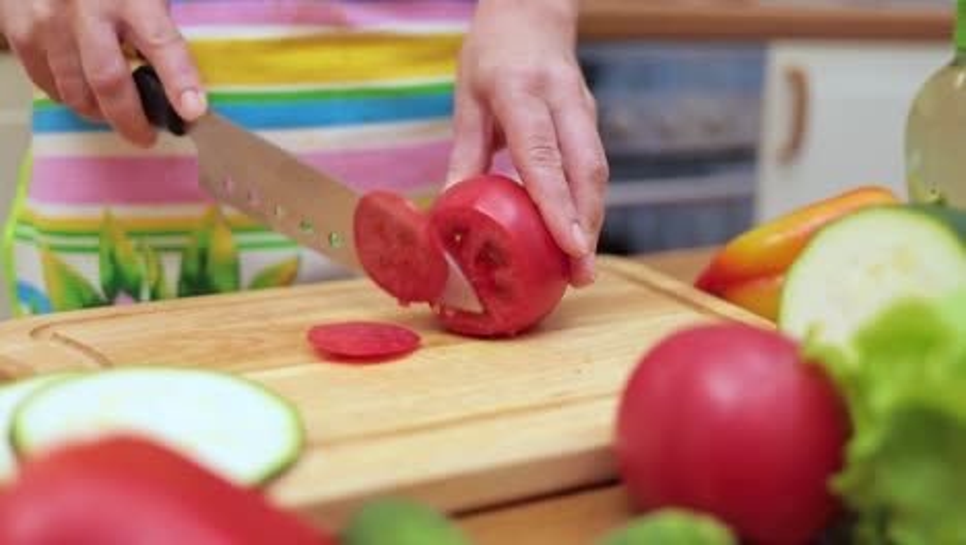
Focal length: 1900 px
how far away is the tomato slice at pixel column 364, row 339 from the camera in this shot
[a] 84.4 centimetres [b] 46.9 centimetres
a
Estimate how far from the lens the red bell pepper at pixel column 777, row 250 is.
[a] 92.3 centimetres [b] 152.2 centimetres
a
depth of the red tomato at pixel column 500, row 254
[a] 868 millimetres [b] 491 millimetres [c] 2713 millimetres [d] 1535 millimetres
a
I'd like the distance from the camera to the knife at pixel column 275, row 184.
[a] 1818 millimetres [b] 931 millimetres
b
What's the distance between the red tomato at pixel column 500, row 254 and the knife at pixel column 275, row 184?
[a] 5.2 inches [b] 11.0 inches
a
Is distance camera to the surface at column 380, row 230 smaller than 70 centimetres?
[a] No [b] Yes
a
